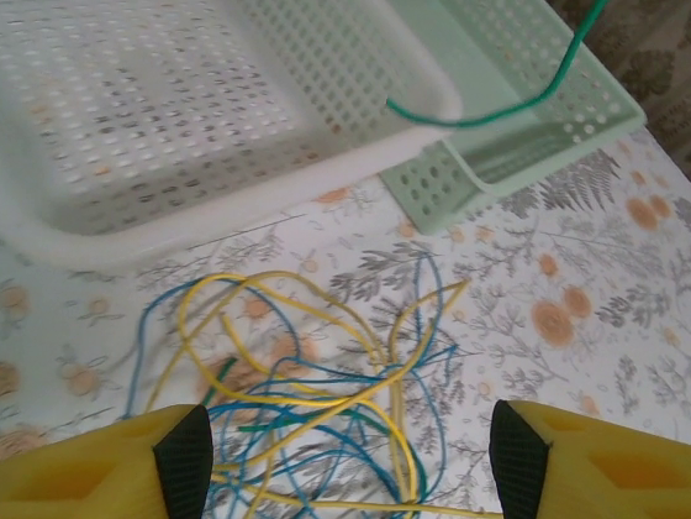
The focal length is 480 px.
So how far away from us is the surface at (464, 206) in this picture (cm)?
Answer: 33.0 centimeters
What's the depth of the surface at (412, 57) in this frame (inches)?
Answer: 12.2 inches
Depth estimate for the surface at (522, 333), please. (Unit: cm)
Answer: 37.4 centimeters
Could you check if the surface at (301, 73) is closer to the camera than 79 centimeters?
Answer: Yes
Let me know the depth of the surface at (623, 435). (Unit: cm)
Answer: 7.5 centimeters
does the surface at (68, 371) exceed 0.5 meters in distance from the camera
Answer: No
